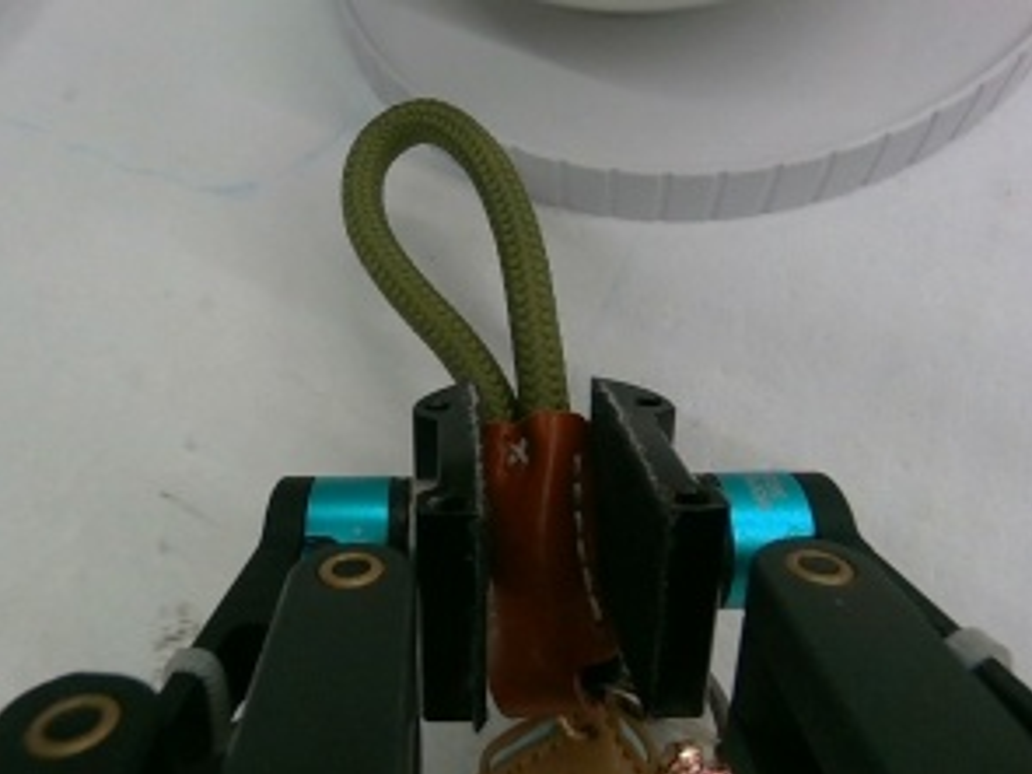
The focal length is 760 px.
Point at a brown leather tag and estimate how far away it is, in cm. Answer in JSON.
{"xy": [547, 621], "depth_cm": 9.6}
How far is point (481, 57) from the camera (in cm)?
16.3
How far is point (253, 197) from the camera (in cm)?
17.6
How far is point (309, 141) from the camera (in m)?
0.178
